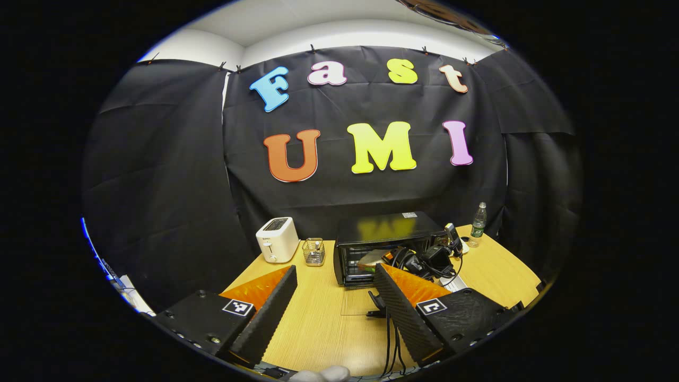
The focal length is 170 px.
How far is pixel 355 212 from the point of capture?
835 millimetres

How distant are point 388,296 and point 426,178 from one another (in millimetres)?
819

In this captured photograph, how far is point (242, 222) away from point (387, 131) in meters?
0.979

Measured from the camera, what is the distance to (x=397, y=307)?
0.080m

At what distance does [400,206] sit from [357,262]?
44.1cm

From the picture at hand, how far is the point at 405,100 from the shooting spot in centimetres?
74.3

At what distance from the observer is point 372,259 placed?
488 millimetres

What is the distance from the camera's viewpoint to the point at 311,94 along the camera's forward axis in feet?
2.526

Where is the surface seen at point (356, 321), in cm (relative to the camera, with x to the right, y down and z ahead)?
(4.9, 37.4, 31.5)

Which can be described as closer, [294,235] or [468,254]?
[468,254]

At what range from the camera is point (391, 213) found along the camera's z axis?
0.819m

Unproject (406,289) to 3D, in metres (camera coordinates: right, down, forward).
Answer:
(0.047, 0.074, 0.092)

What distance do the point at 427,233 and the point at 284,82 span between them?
1100 mm

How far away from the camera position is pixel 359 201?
0.832 metres

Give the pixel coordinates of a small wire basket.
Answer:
[314, 252]

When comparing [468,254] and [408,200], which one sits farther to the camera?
[408,200]

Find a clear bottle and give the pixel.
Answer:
[478,223]

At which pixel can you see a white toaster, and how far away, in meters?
(277, 239), 0.581 meters

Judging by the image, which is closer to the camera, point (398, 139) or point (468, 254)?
point (468, 254)

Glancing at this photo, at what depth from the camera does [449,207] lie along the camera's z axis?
2.607 feet
